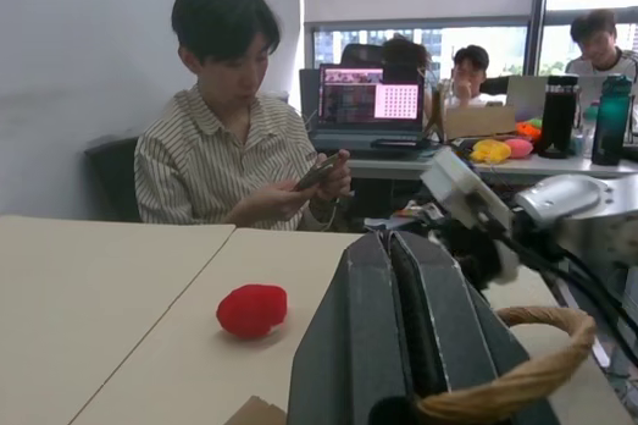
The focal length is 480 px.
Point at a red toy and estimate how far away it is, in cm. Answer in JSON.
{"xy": [254, 308], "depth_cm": 48.2}
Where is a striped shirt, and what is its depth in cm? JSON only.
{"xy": [194, 170], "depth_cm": 99.3}
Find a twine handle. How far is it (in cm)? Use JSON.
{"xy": [531, 381], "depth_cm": 6.0}
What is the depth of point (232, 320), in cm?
47.6
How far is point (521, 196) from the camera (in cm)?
39.3
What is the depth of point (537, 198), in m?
0.389
